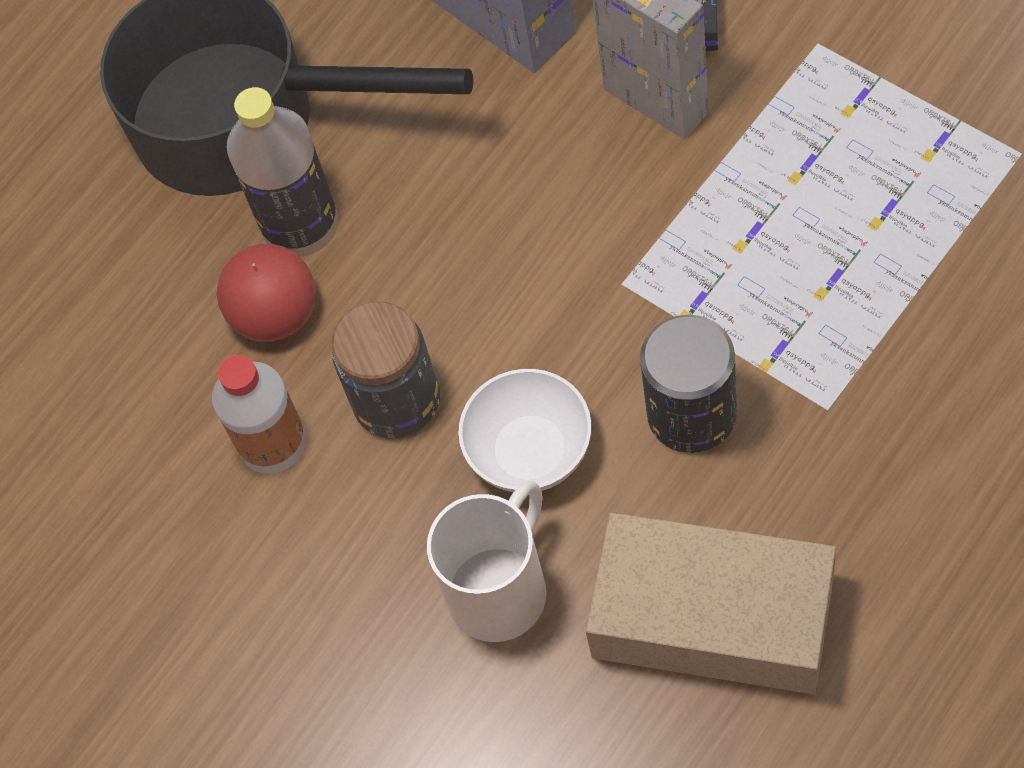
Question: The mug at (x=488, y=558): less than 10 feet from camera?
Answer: Yes.

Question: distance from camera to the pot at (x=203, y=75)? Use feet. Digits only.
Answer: 6.4

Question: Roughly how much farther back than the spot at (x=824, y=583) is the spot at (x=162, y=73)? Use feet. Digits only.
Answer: 1.2

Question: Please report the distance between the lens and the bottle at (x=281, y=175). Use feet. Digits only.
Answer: 5.7

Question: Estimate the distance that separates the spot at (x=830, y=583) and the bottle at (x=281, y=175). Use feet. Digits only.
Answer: 1.8

